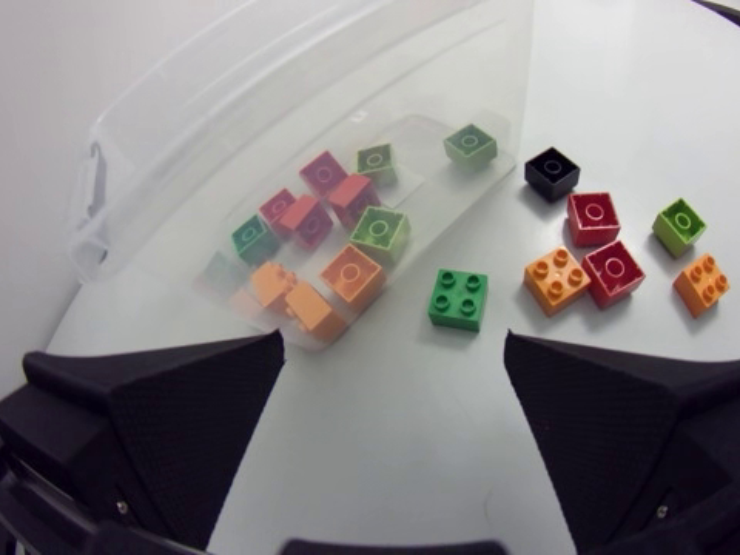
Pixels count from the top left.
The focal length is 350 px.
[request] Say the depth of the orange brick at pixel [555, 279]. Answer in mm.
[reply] 192
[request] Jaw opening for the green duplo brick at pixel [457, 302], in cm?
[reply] 3.2
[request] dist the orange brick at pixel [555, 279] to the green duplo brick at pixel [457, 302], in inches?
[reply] 2.4
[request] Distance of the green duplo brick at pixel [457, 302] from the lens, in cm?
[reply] 20.5
